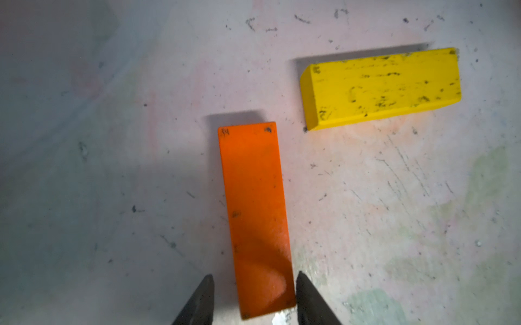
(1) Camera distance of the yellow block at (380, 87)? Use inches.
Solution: 3.7in
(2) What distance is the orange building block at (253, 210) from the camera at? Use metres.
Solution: 0.084m
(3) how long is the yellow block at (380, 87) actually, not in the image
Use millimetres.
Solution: 89mm
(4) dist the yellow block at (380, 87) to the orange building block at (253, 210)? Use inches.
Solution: 3.5in
